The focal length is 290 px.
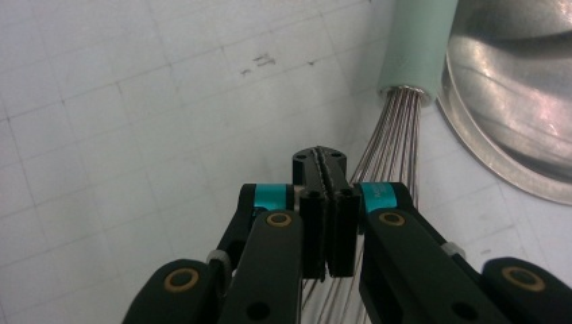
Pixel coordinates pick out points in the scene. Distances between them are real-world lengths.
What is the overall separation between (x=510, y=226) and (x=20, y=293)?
20.7 cm

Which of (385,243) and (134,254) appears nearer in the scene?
(385,243)

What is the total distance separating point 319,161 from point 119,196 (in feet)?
0.284

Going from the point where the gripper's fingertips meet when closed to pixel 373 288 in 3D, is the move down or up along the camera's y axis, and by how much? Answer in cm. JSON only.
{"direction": "down", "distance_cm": 2.3}

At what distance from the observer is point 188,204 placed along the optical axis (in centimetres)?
12.2

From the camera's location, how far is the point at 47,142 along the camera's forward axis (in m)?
0.122

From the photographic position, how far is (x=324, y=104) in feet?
0.413

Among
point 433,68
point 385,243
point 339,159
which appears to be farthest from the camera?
point 433,68

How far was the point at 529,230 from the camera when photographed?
126 mm

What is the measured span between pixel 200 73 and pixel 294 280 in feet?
0.335

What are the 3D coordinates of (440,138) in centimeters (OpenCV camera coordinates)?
(6.8, -1.0, 12.8)

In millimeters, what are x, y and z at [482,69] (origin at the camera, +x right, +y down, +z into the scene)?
(85, -40, 126)

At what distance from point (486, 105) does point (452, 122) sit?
1.6cm

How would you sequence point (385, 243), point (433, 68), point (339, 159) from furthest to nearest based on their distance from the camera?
1. point (433, 68)
2. point (339, 159)
3. point (385, 243)

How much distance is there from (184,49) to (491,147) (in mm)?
140

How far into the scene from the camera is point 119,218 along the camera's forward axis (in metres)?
0.121

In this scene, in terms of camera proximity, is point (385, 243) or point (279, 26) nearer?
point (385, 243)

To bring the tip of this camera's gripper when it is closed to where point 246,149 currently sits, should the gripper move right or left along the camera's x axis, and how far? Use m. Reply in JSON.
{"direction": "left", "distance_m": 0.025}

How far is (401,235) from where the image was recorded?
61mm

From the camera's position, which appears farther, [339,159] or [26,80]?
[26,80]

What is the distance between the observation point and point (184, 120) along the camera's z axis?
12.3 centimetres

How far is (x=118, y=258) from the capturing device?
120 mm

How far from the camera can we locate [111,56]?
0.125m

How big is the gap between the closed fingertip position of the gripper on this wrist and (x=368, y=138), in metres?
0.034

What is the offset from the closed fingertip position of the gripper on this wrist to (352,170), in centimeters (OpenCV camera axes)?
(1.8, -0.3, 0.3)

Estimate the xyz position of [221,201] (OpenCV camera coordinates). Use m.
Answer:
(-0.026, 0.017, 0.122)
